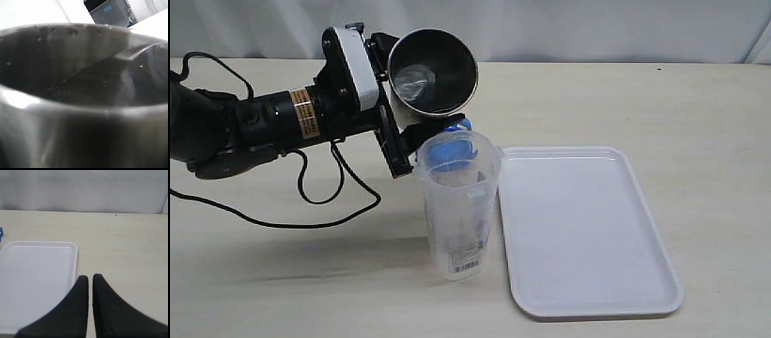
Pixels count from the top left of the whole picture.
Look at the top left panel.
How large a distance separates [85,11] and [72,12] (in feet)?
0.272

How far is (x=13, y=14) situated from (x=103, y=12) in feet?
4.457

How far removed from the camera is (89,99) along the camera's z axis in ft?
0.508

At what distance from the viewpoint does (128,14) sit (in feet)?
6.232

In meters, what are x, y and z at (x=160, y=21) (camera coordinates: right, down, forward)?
(0.306, -0.250, 0.684)

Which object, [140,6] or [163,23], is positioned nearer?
[163,23]

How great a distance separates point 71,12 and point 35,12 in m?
0.200

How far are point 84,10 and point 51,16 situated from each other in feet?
0.704

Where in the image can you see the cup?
(87, 133)

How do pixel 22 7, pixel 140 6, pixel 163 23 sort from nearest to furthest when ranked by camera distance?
pixel 22 7 < pixel 163 23 < pixel 140 6

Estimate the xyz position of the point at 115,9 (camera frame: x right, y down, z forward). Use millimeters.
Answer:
(328, -783, 1777)

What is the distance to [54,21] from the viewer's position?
0.632 meters

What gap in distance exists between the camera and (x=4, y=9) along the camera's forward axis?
496 millimetres

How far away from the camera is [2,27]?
0.478 meters

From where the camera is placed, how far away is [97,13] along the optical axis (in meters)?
1.680

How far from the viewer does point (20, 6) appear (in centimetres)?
54.2

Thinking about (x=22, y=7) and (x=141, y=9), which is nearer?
(x=22, y=7)

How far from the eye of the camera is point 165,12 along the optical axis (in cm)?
72.8
